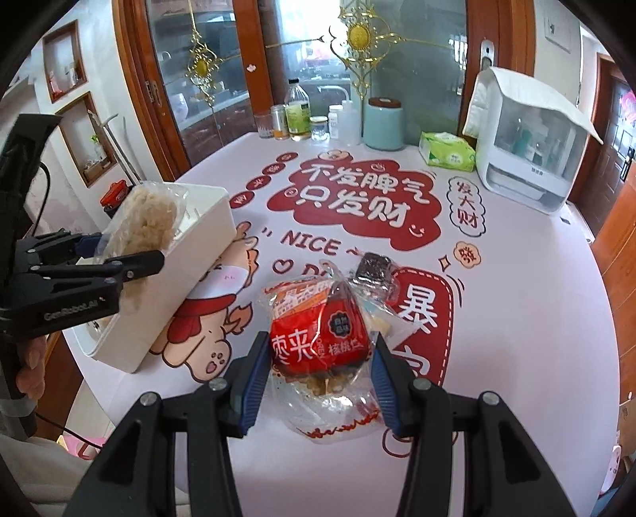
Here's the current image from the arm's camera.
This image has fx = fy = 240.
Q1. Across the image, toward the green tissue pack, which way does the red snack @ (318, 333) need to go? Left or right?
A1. Right.

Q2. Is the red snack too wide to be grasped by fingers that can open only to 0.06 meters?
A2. Nope.

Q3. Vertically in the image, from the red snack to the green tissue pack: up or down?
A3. Up.

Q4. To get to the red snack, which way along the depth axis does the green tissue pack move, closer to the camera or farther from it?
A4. Closer.

